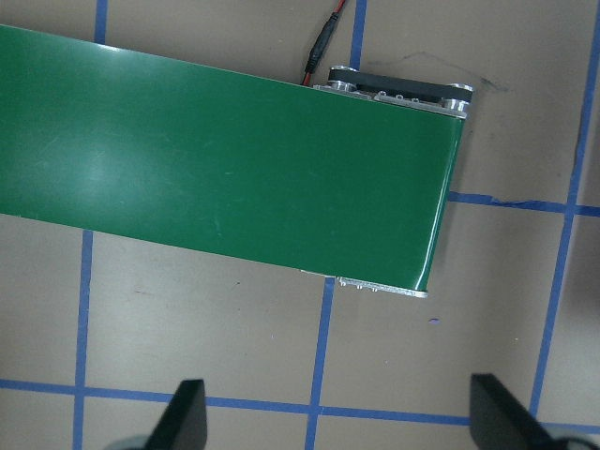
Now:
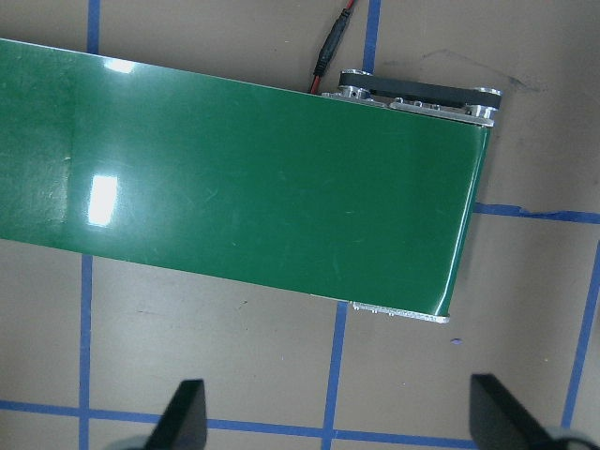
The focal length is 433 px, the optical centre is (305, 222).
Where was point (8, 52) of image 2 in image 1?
[24, 41]
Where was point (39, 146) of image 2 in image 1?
[50, 128]
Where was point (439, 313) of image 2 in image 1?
[418, 288]
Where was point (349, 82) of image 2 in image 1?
[337, 78]
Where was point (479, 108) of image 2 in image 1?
[453, 102]
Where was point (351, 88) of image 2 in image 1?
[339, 82]
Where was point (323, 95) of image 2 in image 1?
[314, 87]
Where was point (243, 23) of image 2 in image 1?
[240, 23]
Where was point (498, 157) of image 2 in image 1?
[471, 151]
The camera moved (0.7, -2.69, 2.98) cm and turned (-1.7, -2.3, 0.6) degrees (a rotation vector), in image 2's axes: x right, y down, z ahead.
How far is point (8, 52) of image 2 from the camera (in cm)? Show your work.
In image 1: (24, 41)
Lens distortion: small
Without the rotation = (24, 41) rotated by (1.7, 2.3, -0.6) degrees = (43, 33)
Disparity in x = 43 - 8 = 35 px
Pixels from centre = 43 - 305 = -262 px
Depth = (focal length · move right - pixels from centre · move ahead) / disparity = (433 · 0.7 - (-262) · 2.98) / 35 = (303.1 - (-780.76)) / 35 = 1083.86 / 35 = 31.0 cm
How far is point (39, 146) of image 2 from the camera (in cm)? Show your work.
In image 1: (50, 128)
Lens distortion: small
Without the rotation = (50, 128) rotated by (1.7, 2.3, -0.6) degrees = (70, 119)
Disparity in x = 70 - 39 = 31 px
Pixels from centre = 70 - 305 = -235 px
Depth = (focal length · move right - pixels from centre · move ahead) / disparity = (433 · 0.7 - (-235) · 2.98) / 31 = (303.1 - (-700.3)) / 31 = 1003.4 / 31 = 32.4 cm
